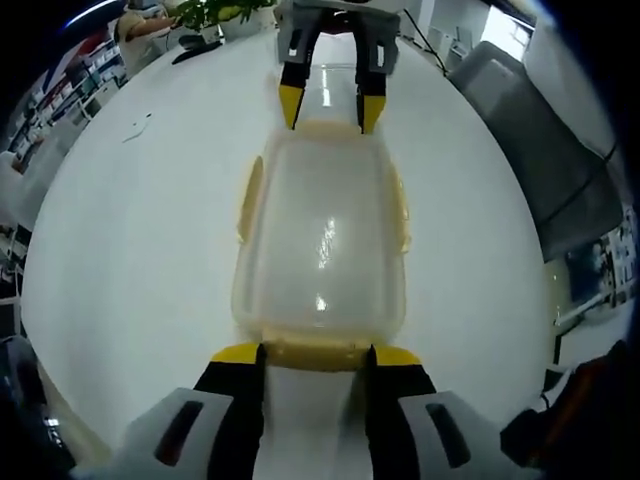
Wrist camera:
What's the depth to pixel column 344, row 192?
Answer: 6 in
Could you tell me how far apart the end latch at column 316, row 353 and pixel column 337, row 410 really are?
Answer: 2 in
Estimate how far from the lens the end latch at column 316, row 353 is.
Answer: 4 in
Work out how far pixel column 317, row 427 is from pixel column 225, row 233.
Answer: 6 in
